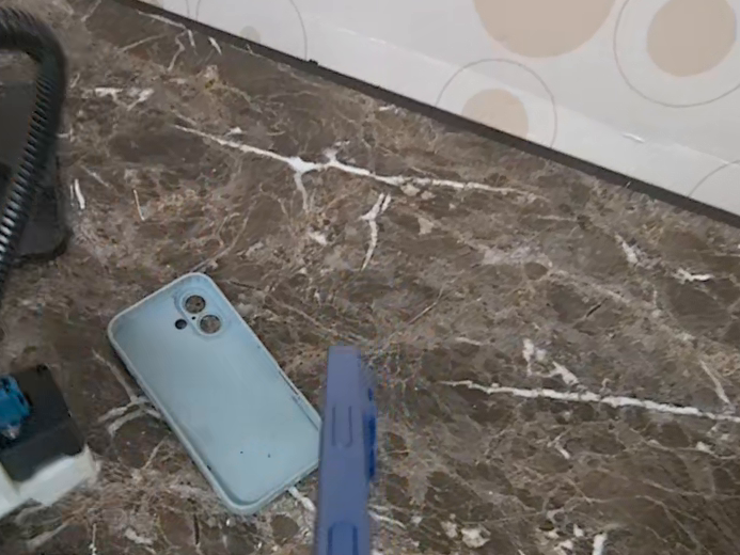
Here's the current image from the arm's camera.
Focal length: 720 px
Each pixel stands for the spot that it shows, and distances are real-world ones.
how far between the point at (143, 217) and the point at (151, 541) 22.2 centimeters
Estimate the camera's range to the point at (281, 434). 41.9 centimeters
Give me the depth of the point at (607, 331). 50.4 centimeters
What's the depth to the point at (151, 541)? 37.2 centimeters
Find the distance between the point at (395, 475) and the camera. 41.7 centimeters
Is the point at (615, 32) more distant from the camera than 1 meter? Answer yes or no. no
